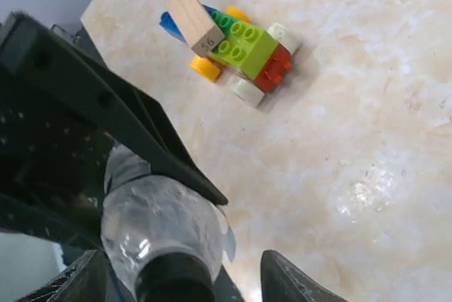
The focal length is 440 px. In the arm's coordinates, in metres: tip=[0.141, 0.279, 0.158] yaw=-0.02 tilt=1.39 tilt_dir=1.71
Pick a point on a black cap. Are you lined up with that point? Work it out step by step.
Black cap: pixel (175, 299)
Spot straight below the gripper: (205, 264)
Offset right in the image ~ -0.010 m
Offset up in the image ~ -0.012 m
Image right, in the arm's axes = (cos(yaw), sin(yaw)) = (cos(-0.02), sin(-0.02)) = (1.000, -0.020)
Image up, in the arm's axes = (-sin(yaw), cos(yaw)) = (0.020, 1.000)
Move = offset right * image right + offset up * image up = -0.010 * (1.000, -0.020) + (-0.012) * (0.020, 1.000) = (-0.010, -0.012) m
Target = tip + move = (0.141, 0.279) + (-0.010, -0.012) = (0.131, 0.267) m
Distance to move = sqrt((-0.010)**2 + (-0.012)**2) = 0.016 m
Lined up (within 0.02 m)? 0.016 < 0.02, so yes
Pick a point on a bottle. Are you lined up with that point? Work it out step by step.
Bottle: pixel (161, 229)
Spot straight below the gripper: (205, 264)
Offset right in the image ~ -0.022 m
Offset up in the image ~ 0.019 m
Image right, in the arm's axes = (cos(yaw), sin(yaw)) = (cos(-0.02), sin(-0.02)) = (1.000, -0.020)
Image up, in the arm's axes = (-sin(yaw), cos(yaw)) = (0.020, 1.000)
Move = offset right * image right + offset up * image up = -0.022 * (1.000, -0.020) + 0.019 * (0.020, 1.000) = (-0.022, 0.019) m
Target = tip + move = (0.141, 0.279) + (-0.022, 0.019) = (0.119, 0.298) m
Distance to move = sqrt((-0.022)**2 + 0.019**2) = 0.029 m
Lined up (within 0.02 m)? 0.029 >= 0.02, so no
